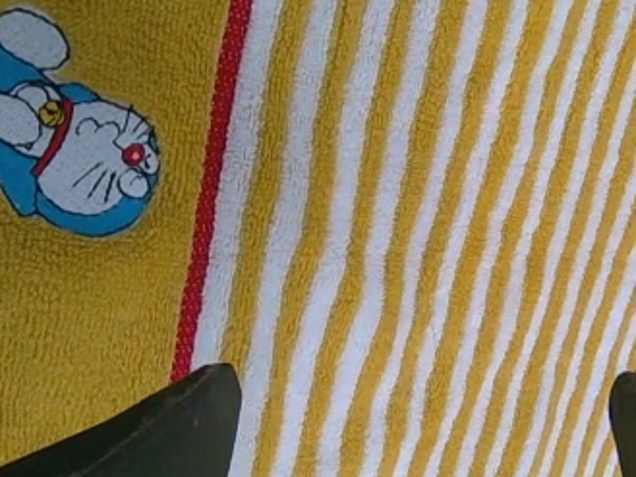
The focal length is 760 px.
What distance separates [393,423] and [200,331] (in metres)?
0.080

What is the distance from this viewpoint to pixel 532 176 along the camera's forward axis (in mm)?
250

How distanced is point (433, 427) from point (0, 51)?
0.577ft

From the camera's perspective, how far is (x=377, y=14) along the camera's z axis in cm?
20.7

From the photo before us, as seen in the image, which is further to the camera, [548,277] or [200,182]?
[548,277]

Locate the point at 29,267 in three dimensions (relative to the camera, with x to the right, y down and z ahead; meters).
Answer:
(-0.065, 0.007, 0.184)

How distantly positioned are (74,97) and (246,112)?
0.041m

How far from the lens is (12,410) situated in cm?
19.2

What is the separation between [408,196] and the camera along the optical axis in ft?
0.752

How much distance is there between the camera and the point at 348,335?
233 mm

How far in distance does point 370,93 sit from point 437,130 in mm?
26

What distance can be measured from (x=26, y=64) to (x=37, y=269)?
46mm

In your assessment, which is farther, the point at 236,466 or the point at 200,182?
the point at 236,466

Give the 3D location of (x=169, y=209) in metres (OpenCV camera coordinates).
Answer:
(-0.036, -0.007, 0.197)

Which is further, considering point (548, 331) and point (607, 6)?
point (548, 331)

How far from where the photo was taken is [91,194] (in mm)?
188

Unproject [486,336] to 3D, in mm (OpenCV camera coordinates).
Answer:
(60, 35, 263)

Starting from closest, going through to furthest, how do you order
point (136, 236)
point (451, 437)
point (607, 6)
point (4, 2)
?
point (4, 2) → point (136, 236) → point (607, 6) → point (451, 437)

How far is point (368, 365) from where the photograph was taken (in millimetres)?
240

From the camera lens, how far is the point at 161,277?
0.656 feet

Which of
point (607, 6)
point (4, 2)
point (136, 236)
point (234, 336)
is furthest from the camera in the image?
point (607, 6)

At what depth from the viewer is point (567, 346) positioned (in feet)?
0.943
